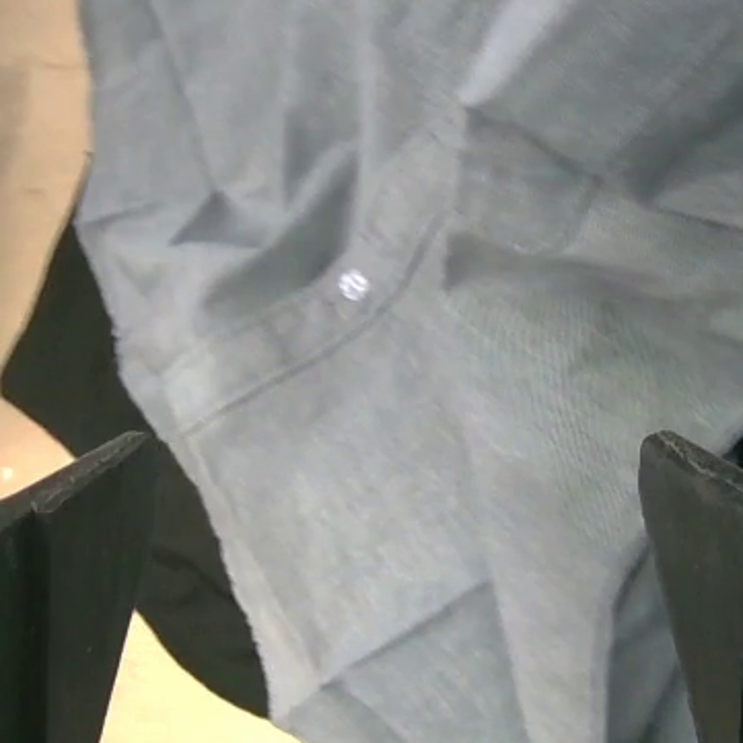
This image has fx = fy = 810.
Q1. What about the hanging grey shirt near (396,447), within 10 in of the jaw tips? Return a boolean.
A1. true

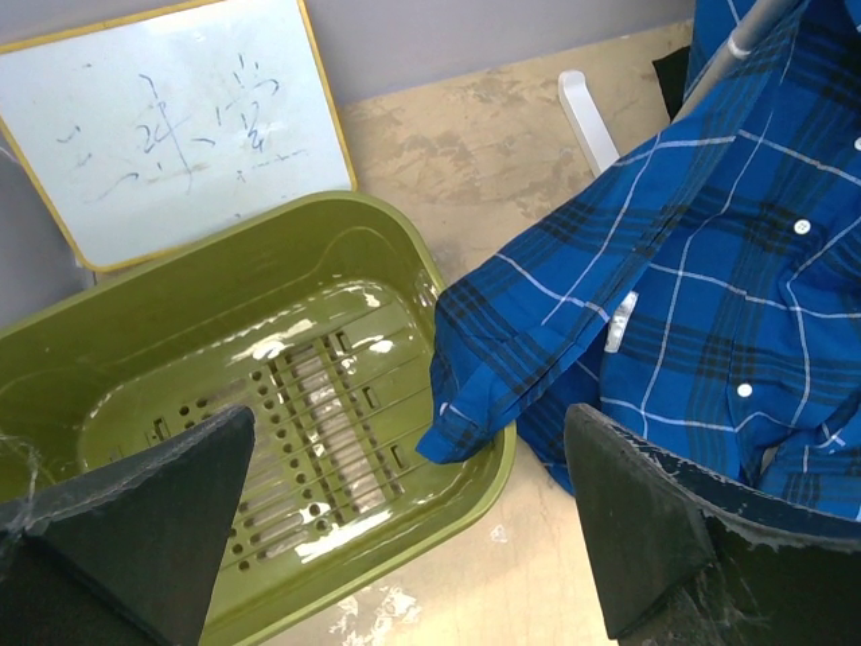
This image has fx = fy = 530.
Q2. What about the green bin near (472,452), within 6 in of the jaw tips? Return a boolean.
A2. false

